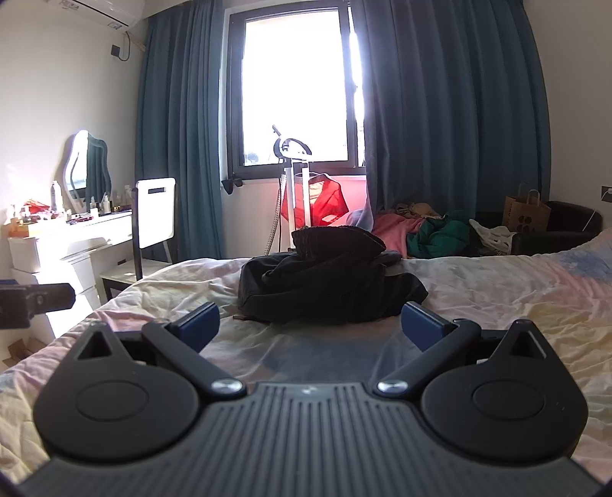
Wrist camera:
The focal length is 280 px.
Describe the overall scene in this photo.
This is a bedroom with a bed covered in pale, multicoloured bedding and a dark bundle of fabric lying on it. Behind the bed are a bright window with dark blue curtains and a pile of clothes, and a white dressing table with a mirror and chair stands on the left. A black two-sided gripper fills the bottom of the view.

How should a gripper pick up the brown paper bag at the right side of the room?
Gently, by its handles

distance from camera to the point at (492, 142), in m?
1.58 m.

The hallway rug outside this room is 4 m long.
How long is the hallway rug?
4 m

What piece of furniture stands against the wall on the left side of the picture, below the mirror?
It is a white dressing table with drawers.

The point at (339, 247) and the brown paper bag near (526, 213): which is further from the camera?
The brown paper bag near (526, 213).

